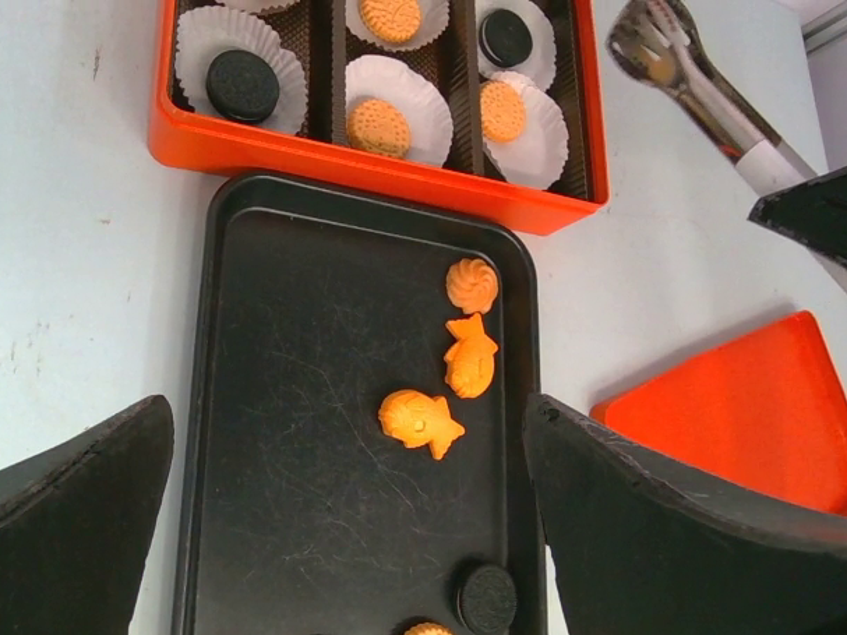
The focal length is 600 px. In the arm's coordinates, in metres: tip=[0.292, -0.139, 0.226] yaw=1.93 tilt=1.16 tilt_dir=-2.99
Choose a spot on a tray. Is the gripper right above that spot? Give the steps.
Tray: at (335, 526)
Spot straight below the gripper: (195, 449)
Offset right in the picture ≈ 0.089 m
Offset up in the picture ≈ -0.045 m
Picture right, in the arm's axes = (cos(yaw), sin(yaw)) = (cos(1.93), sin(1.93)) = (-0.352, 0.936)
Picture up, in the arm's axes = (-sin(yaw), cos(yaw)) = (-0.936, -0.352)
Move = offset right × picture right + offset up × picture up = 0.089 × (-0.352, 0.936) + (-0.045) × (-0.936, -0.352) = (0.011, 0.099) m
Goal = tip + move = (0.292, -0.139) + (0.011, 0.099) = (0.303, -0.040) m
Length of the move = √(0.011² + 0.099²) = 0.100 m
Lined up (within 0.02 m)? 0.100 ≥ 0.02, so no
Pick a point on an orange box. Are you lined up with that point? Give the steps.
Orange box: at (196, 143)
Spot straight below the gripper: (195, 449)
Offset right in the picture ≈ -0.014 m
Offset up in the picture ≈ 0.167 m
Picture right, in the arm's axes = (cos(yaw), sin(yaw)) = (cos(1.93), sin(1.93)) = (-0.352, 0.936)
Picture up, in the arm's axes = (-sin(yaw), cos(yaw)) = (-0.936, -0.352)
Move = offset right × picture right + offset up × picture up = -0.014 × (-0.352, 0.936) + 0.167 × (-0.936, -0.352) = (-0.151, -0.072) m
Goal = tip + move = (0.292, -0.139) + (-0.151, -0.072) = (0.141, -0.211) m
Length of the move = √((-0.151)² + (-0.072)²) = 0.167 m
Lined up (within 0.02 m)? 0.167 ≥ 0.02, so no
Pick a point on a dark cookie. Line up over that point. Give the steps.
Dark cookie: at (240, 77)
Spot straight below the gripper: (195, 449)
Offset right in the picture ≈ 0.012 m
Offset up in the picture ≈ 0.229 m
Picture right, in the arm's axes = (cos(yaw), sin(yaw)) = (cos(1.93), sin(1.93)) = (-0.352, 0.936)
Picture up, in the arm's axes = (-sin(yaw), cos(yaw)) = (-0.936, -0.352)
Move = offset right × picture right + offset up × picture up = 0.012 × (-0.352, 0.936) + 0.229 × (-0.936, -0.352) = (-0.219, -0.069) m
Goal = tip + move = (0.292, -0.139) + (-0.219, -0.069) = (0.073, -0.208) m
Length of the move = √((-0.219)² + (-0.069)²) = 0.230 m
Lined up already (within 0.02 m)? 0.230 ≥ 0.02, so no
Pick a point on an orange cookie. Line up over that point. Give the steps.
Orange cookie: at (504, 110)
Spot straight below the gripper: (195, 449)
Offset right in the picture ≈ 0.220 m
Offset up in the picture ≈ 0.261 m
Picture right, in the arm's axes = (cos(yaw), sin(yaw)) = (cos(1.93), sin(1.93)) = (-0.352, 0.936)
Picture up, in the arm's axes = (-sin(yaw), cos(yaw)) = (-0.936, -0.352)
Move = offset right × picture right + offset up × picture up = 0.220 × (-0.352, 0.936) + 0.261 × (-0.936, -0.352) = (-0.322, 0.114) m
Goal = tip + move = (0.292, -0.139) + (-0.322, 0.114) = (-0.030, -0.025) m
Length of the move = √((-0.322)² + 0.114²) = 0.342 m
Lined up already (within 0.02 m)? 0.342 ≥ 0.02, so no
